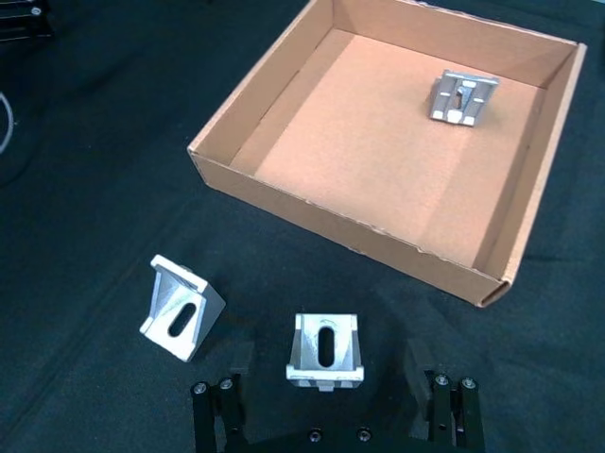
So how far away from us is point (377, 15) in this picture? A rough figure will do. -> 0.31 m or so.
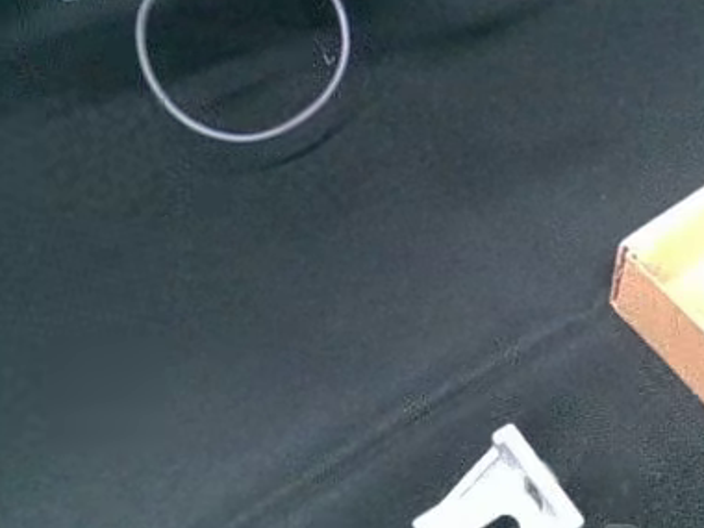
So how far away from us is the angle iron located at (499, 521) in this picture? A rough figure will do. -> 0.23 m or so.
